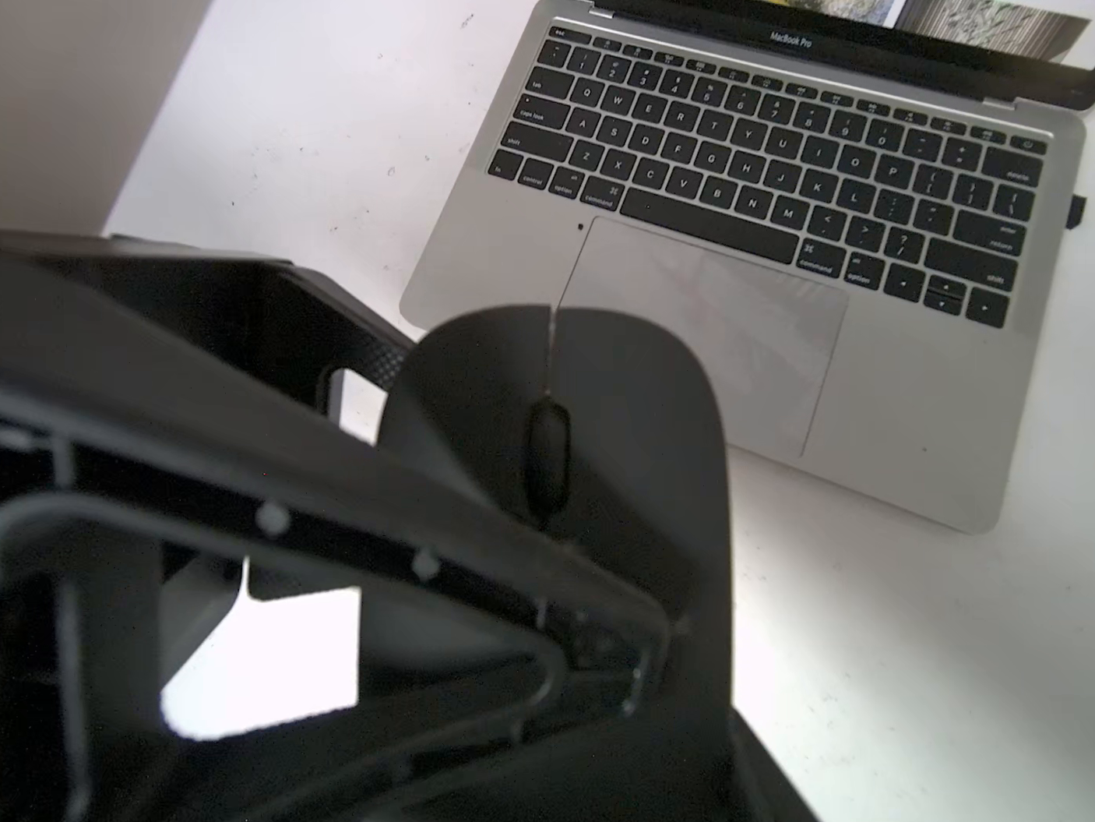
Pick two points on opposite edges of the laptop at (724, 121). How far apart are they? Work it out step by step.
Real span: about 31.2 cm
Edge pixels: (517, 45), (1059, 244)
Span in pixels = sqrt((1059 - 517)^2 + (244 - 45)^2) = 577 px
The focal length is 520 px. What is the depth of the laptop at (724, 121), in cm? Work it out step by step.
Distance from the camera = focal length * real span / span in pixels = 520 * 31.2 / 577 = 28.1 cm
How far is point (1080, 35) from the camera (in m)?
0.248
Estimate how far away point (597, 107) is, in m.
0.309
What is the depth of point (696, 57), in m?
0.306
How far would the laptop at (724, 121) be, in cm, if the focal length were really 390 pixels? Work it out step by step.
Distance from the camera = focal length * real span / span in pixels = 390 * 31.2 / 577 = 21.1 cm
